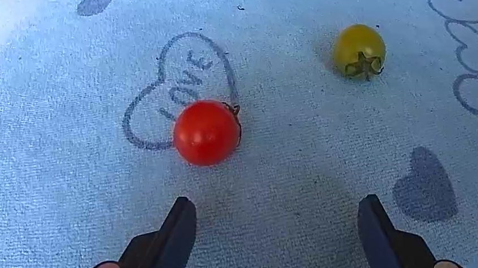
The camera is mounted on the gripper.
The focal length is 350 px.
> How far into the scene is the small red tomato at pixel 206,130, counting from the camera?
13.4 centimetres
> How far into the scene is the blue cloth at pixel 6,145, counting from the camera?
14.3 centimetres
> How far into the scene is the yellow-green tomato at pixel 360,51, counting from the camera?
16.4 centimetres
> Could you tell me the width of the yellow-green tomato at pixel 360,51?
2.6 centimetres
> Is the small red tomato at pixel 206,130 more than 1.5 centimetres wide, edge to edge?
yes
